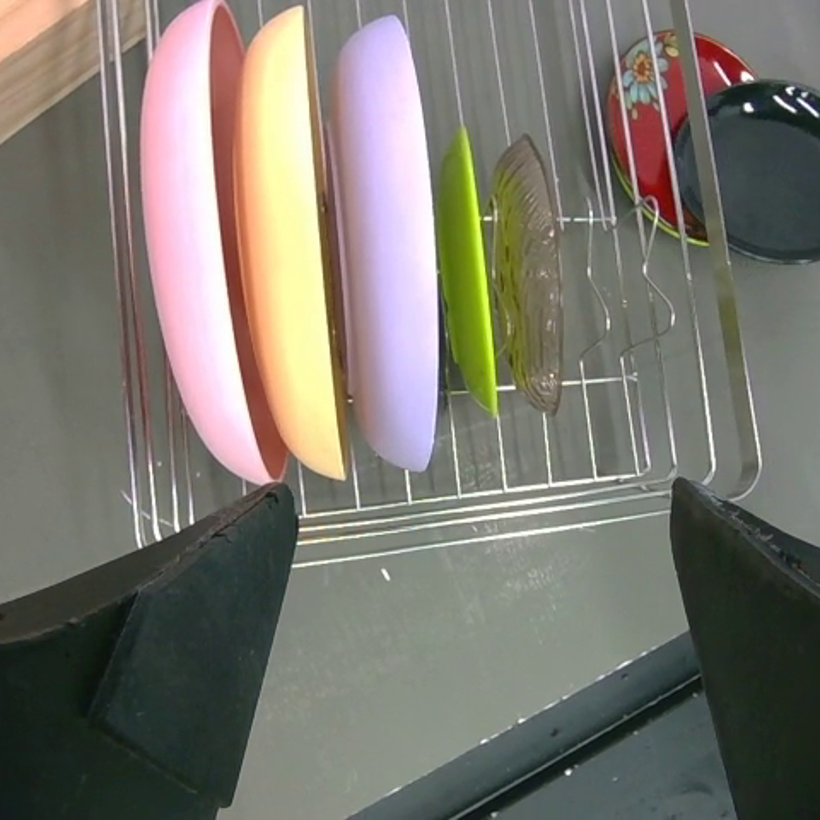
Prompt: To protect a centred gripper from the dish rack located at [658, 409], on which side should a bumper pad go, left or right?
Response: Right.

Prompt: To keep the part of the dish rack located at [658, 409] in the shot while discarding one half, right or left, which half goes?
Response: Left.

